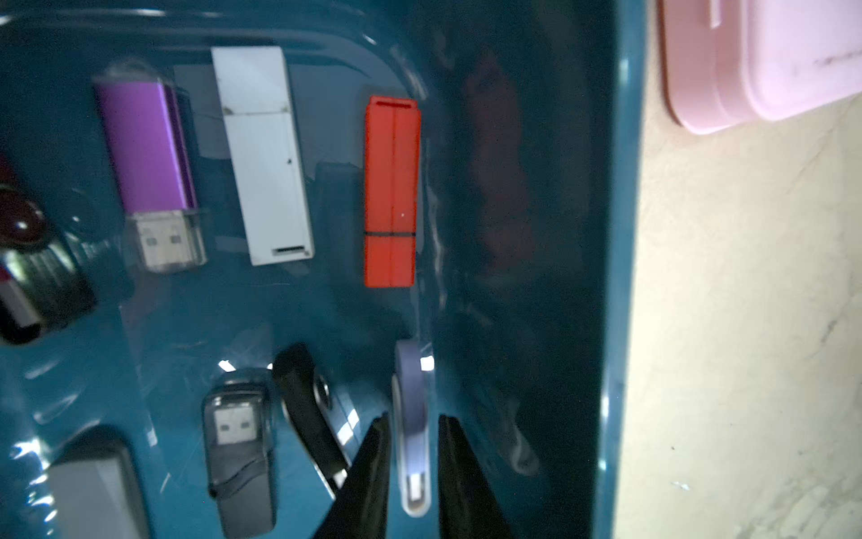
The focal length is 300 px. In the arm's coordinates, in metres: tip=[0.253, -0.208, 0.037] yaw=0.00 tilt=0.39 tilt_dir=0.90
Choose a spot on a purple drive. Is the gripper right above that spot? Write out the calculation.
Purple drive: at (149, 149)
Where the gripper would land: (421, 433)
Offset right in the image: about -0.070 m
Offset up in the image: about 0.080 m
Image right, in the arm's axes = (cos(yaw), sin(yaw)) = (cos(0.00), sin(0.00)) = (1.000, 0.000)
Image up, in the arm's axes = (-sin(yaw), cos(yaw)) = (0.000, 1.000)
Move = offset right * image right + offset up * image up = -0.070 * (1.000, 0.000) + 0.080 * (0.000, 1.000) = (-0.070, 0.080) m
Goal = tip + move = (0.253, -0.208) + (-0.070, 0.080) = (0.183, -0.128) m
Length of the move = sqrt((-0.070)^2 + 0.080^2) = 0.106 m
Lined up (within 0.02 m)? 0.106 >= 0.02, so no
